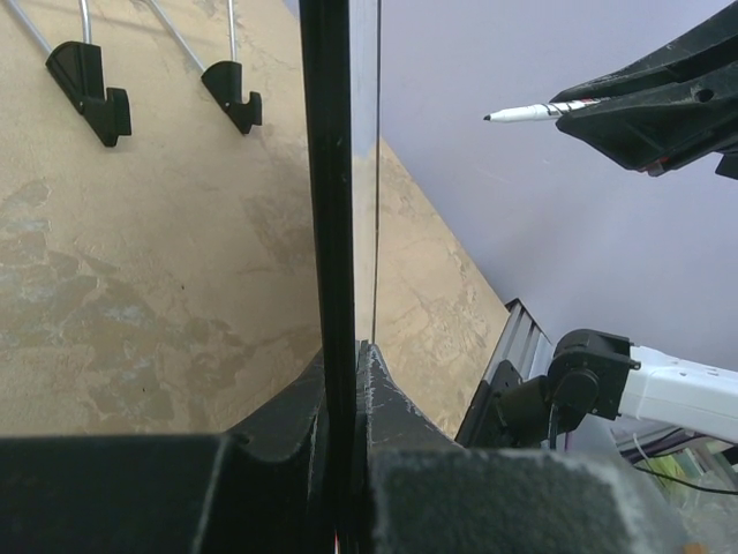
**Depth to the spot at (301,139), please. Measure in centimeters. Return JSON.**
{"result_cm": 52.8}

**What's the distance from my viewpoint to the spot at (70,223) (centimeters)? Return JSON.**
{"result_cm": 26.9}

**The spot at (685,186) is how far from the spot at (160,414) (centimeters)? Return JSON.**
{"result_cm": 68.6}

